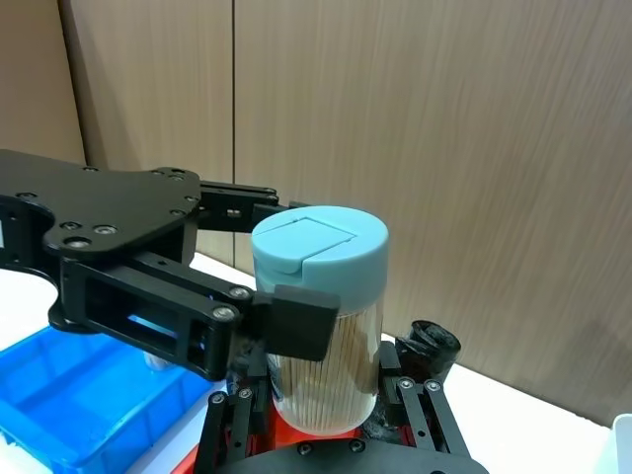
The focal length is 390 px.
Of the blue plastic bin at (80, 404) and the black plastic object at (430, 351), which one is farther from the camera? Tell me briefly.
Probably the blue plastic bin.
